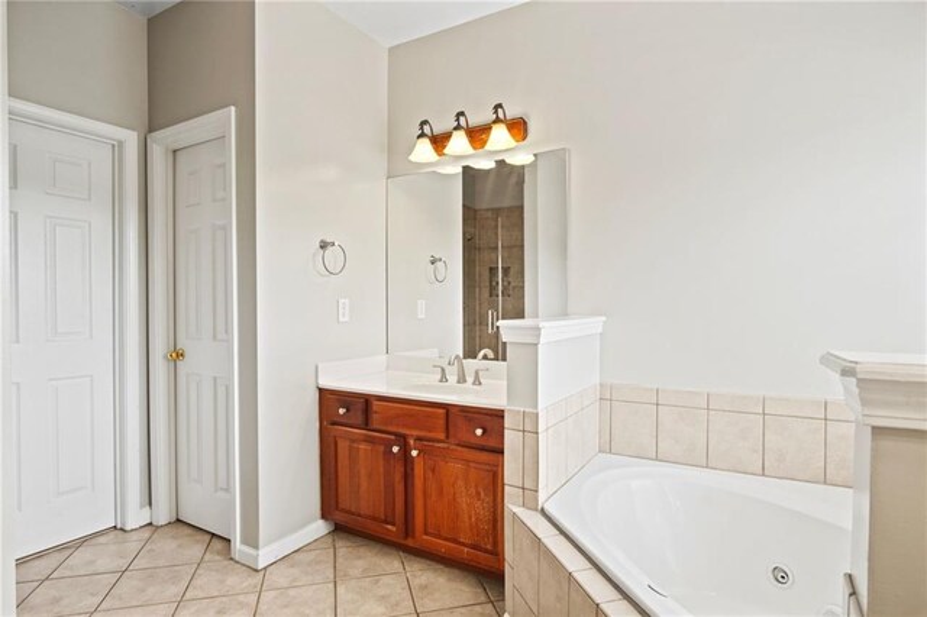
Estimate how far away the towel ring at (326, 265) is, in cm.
266.0
